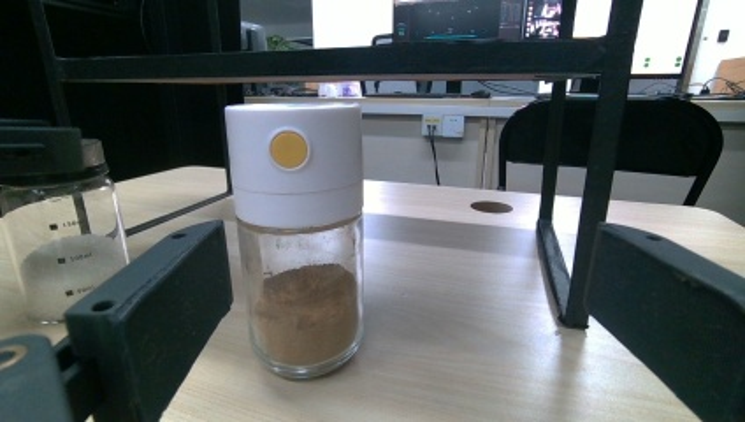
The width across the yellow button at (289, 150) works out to 0.7 inches.
